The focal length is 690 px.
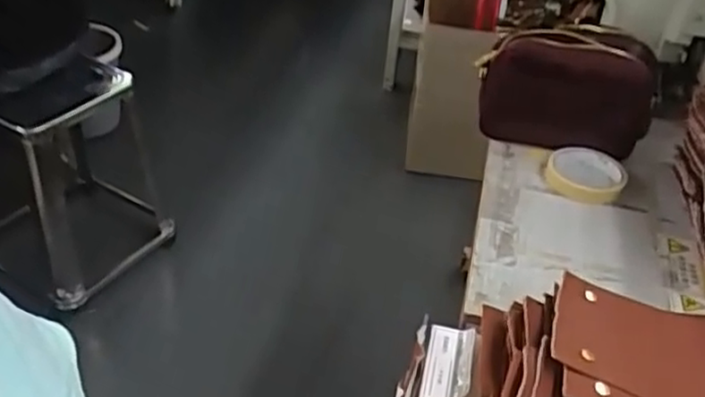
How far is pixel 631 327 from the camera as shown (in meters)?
0.543

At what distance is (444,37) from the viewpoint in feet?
5.851

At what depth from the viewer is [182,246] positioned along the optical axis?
1703 mm

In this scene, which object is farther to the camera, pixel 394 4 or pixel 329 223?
pixel 394 4

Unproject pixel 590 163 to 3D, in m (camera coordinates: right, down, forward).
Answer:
(0.284, -0.042, 0.823)

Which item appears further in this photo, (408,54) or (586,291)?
(408,54)

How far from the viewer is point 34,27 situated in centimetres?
120.3

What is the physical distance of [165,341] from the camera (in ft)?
5.444

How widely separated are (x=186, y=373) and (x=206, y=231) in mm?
349

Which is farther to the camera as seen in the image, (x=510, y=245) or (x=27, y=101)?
(x=27, y=101)

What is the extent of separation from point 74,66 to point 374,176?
33.95 inches

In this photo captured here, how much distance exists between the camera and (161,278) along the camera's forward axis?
167.7 cm

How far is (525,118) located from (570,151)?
0.218 feet

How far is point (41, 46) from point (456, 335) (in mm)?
957

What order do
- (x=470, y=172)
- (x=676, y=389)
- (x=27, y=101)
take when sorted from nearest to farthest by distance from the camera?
(x=676, y=389), (x=27, y=101), (x=470, y=172)

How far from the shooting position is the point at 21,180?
4.223 ft

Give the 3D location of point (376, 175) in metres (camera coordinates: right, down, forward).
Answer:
(0.067, -0.064, 1.952)

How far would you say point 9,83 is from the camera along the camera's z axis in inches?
49.99

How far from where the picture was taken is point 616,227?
0.744 m

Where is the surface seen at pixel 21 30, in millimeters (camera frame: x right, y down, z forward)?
(-577, -292, 1204)

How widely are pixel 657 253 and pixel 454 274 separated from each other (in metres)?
0.925

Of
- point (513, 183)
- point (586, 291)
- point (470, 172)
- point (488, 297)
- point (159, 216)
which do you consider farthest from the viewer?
point (470, 172)

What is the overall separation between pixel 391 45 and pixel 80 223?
1.043m
